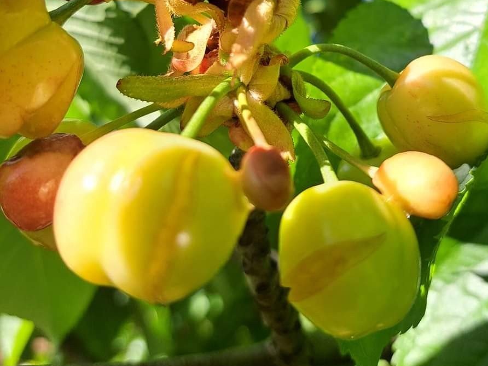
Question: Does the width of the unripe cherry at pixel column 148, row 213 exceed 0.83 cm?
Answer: Yep.

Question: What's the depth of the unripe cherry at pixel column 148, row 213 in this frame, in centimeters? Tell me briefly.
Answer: Maybe 10.3 cm.

